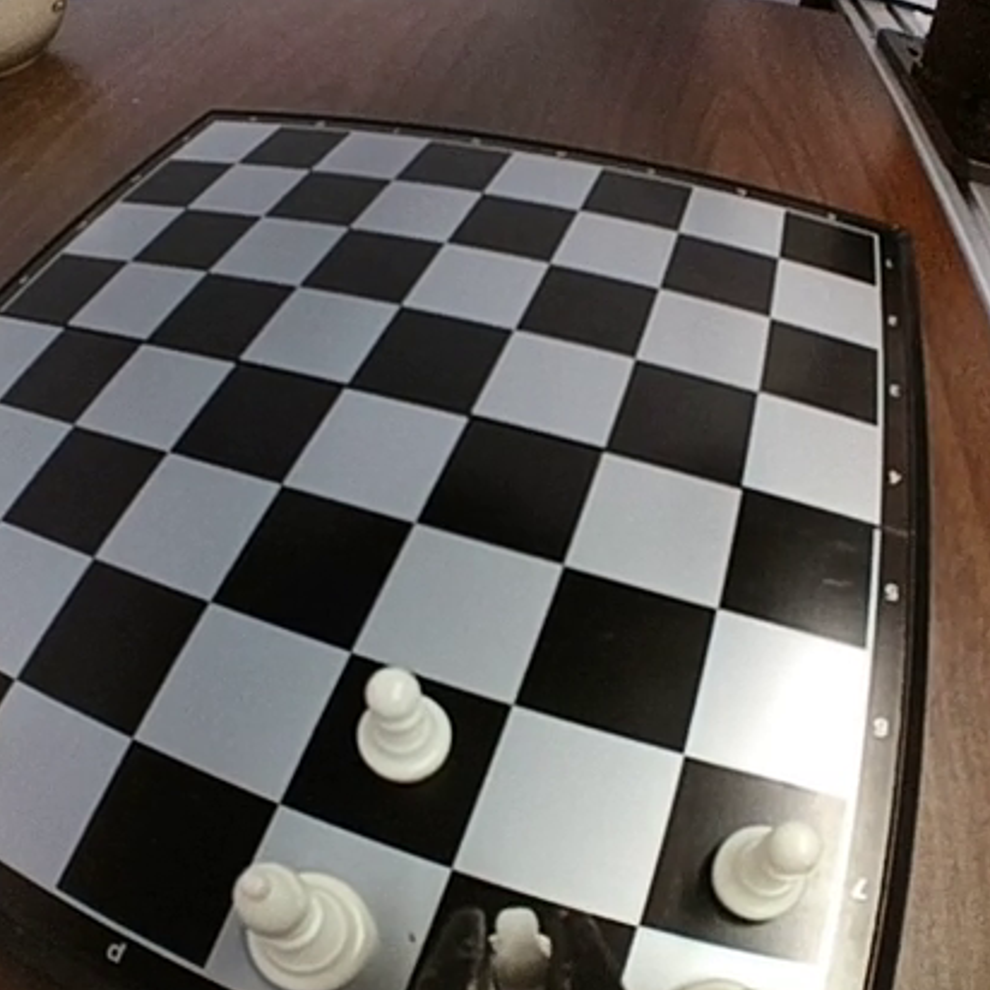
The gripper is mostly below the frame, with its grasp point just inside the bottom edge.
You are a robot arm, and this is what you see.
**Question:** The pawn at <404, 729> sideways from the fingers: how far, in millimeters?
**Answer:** About 18 millimeters to the left, I think.

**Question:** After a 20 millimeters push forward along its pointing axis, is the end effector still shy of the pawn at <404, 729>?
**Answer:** yes

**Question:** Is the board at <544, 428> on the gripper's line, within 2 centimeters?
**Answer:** no

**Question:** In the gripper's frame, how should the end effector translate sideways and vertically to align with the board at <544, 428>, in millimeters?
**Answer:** It's 4 millimeters to the right and 32 millimeters up.

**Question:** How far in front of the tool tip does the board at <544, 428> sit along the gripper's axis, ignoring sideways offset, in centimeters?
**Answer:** I'd say 11.1 centimeters.

